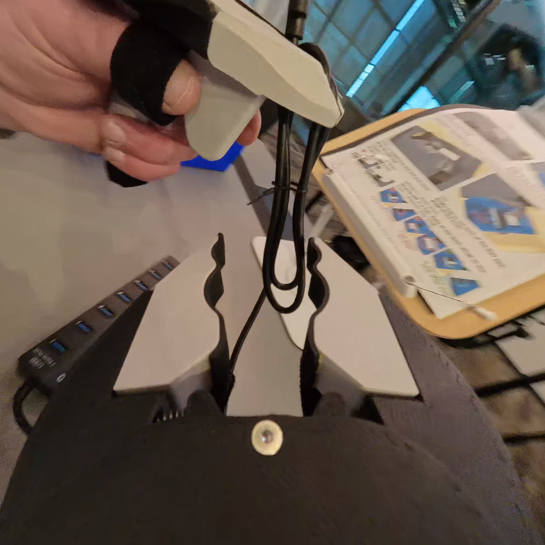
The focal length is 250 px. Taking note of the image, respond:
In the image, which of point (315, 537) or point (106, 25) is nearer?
point (315, 537)

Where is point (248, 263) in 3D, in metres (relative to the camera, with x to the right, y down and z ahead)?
(-0.040, -0.016, 0.428)

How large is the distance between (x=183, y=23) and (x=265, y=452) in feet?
0.421

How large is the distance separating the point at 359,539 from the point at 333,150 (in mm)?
448

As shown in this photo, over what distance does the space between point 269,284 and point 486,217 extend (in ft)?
1.098

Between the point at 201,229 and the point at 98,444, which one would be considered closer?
the point at 98,444

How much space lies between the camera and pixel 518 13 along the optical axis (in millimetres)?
2725

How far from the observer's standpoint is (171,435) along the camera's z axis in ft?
0.166

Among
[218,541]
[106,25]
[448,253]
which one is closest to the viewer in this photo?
[218,541]

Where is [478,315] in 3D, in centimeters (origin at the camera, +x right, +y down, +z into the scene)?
(22.8, 4.6, 29.0)

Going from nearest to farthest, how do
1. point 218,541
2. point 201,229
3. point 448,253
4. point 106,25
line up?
point 218,541, point 106,25, point 448,253, point 201,229

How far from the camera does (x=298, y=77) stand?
0.093 meters

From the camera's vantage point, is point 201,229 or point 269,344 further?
point 201,229

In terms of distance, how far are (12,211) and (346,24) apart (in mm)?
6361

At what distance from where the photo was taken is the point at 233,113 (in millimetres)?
107

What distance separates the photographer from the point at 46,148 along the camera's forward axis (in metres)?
0.327

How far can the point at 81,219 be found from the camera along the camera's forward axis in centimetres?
29.9

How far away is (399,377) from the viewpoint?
0.220ft

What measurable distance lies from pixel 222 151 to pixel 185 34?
0.144 ft

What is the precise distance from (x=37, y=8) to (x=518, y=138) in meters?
0.592

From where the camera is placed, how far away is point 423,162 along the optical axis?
37.5 cm

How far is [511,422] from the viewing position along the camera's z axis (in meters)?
2.553

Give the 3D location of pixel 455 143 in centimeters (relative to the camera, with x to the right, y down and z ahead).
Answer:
(27.2, -19.5, 38.1)
